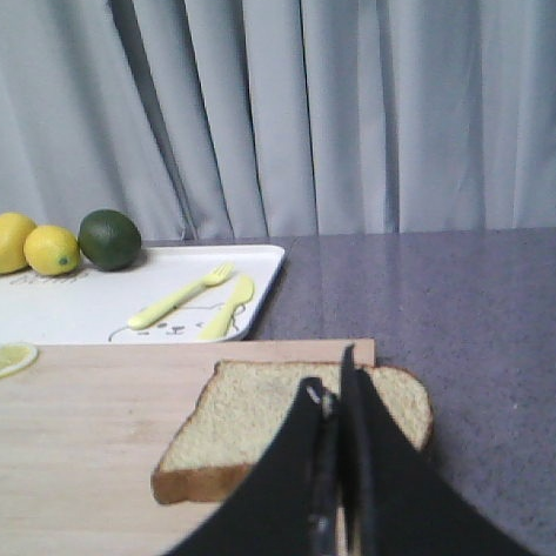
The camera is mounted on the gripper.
Q: remaining gripper advance to the bread near (247,421), in centimeters?
A: 18.0 centimetres forward.
Q: Calculate the tool-frame translation, excluding approach, that aligns the gripper with the bread near (247,421). Answer in centimeters.
A: Adjust 4.9 centimetres to the left and 13.2 centimetres down.
